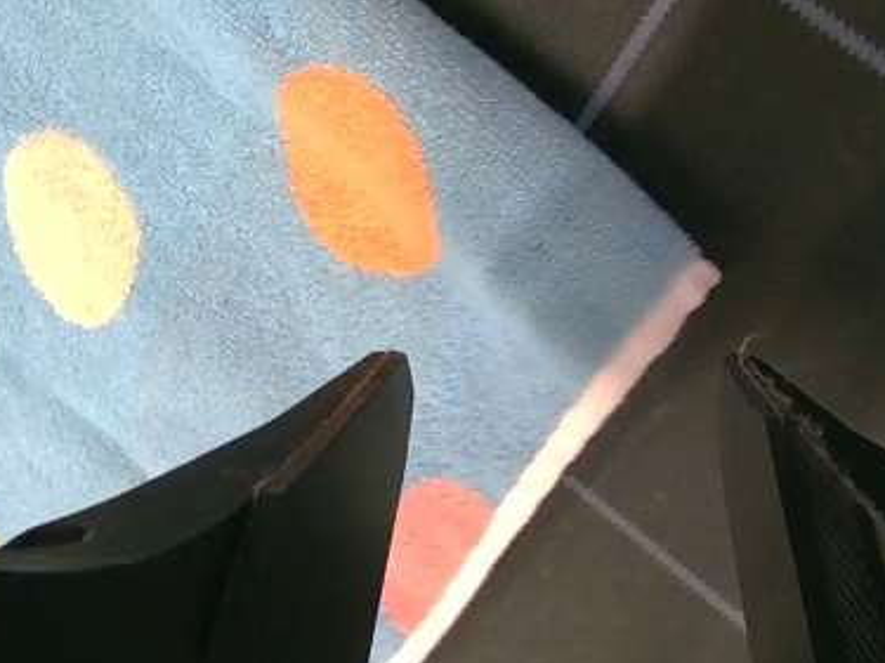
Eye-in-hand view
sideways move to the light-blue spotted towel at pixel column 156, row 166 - left by 9.2 cm
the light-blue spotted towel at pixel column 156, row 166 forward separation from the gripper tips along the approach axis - 6.6 cm
